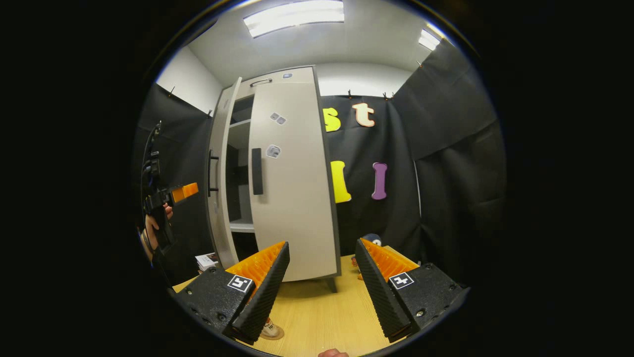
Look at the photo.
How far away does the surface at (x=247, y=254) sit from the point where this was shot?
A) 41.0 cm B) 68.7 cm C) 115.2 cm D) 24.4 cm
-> B
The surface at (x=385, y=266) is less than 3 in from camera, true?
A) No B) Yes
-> A
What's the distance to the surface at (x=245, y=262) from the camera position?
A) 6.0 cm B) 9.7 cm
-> B
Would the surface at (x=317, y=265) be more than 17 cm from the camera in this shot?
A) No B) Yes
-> B
